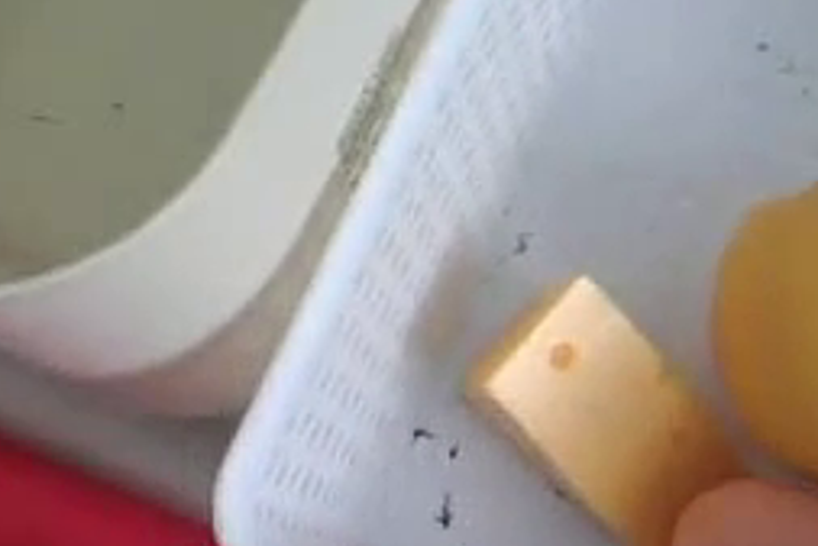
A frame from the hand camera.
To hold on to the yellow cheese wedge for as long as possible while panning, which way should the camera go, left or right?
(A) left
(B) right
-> (B)
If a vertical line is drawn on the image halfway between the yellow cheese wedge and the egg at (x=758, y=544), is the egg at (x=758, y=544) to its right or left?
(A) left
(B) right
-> (B)
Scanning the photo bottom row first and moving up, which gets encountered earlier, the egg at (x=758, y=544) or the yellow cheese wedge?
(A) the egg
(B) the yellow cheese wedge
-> (A)
